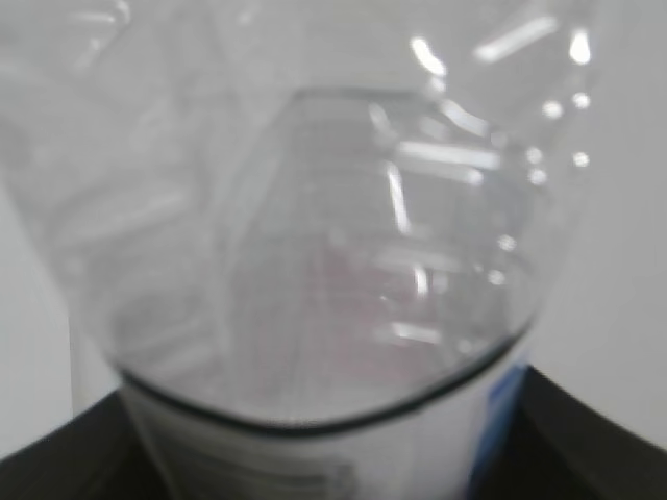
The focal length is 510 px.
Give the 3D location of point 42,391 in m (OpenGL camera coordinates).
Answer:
(-0.160, -0.088, -0.281)

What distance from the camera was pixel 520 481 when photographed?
0.249ft

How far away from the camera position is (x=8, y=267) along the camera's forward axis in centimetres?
27.5

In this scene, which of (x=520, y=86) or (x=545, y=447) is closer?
(x=545, y=447)

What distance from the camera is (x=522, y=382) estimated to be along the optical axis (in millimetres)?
88

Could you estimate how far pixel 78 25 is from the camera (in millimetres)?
306

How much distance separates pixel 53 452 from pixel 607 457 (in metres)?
0.07

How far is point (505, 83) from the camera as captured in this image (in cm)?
30.6

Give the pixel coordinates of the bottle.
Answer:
[344,250]

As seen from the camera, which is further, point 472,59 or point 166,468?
point 472,59

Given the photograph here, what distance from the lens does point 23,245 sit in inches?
10.86

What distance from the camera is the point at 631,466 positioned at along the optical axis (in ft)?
0.21

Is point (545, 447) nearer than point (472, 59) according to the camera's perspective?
Yes

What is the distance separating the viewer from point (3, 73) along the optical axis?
0.29 m

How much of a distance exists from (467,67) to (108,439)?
28.7 cm

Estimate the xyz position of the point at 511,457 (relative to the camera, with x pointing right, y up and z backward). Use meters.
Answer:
(0.027, -0.035, -0.080)

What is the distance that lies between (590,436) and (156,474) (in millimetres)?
63

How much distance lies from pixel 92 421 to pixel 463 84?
11.03 inches
